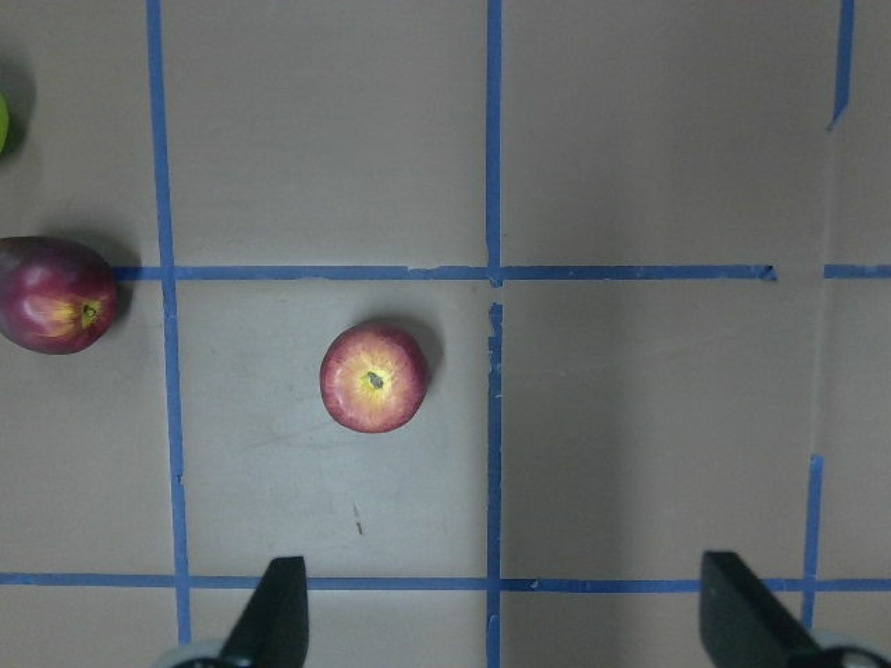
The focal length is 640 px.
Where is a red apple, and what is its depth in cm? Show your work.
Position in the image: (372, 376)
Edges: (373, 323), (373, 432)
Span in the image = 432 - 323 = 109 px
True span ≈ 6.5 cm
Depth = focal length * true span / span in the image = 640 * 6.5 / 109 = 38.2 cm
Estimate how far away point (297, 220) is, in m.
0.41
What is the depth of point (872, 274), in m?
0.41
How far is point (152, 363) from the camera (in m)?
0.43
